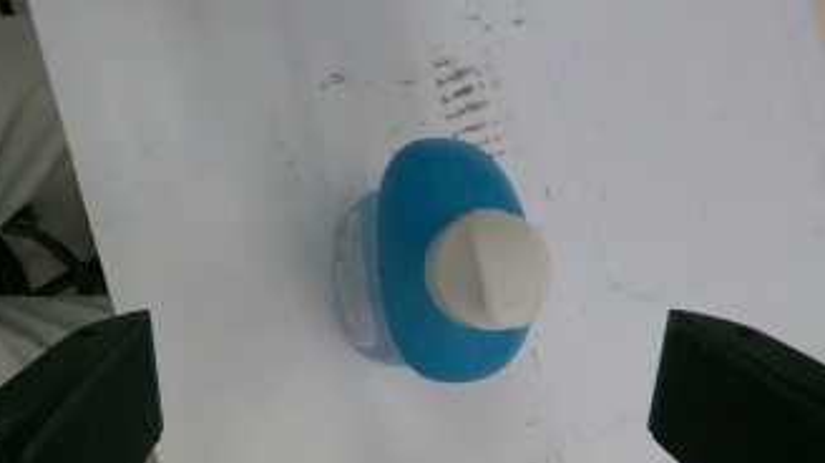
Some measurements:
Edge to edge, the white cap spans 3.2 cm.
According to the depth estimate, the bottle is 14.6 cm from the camera.
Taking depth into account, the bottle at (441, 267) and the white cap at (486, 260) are 1.3 cm apart.
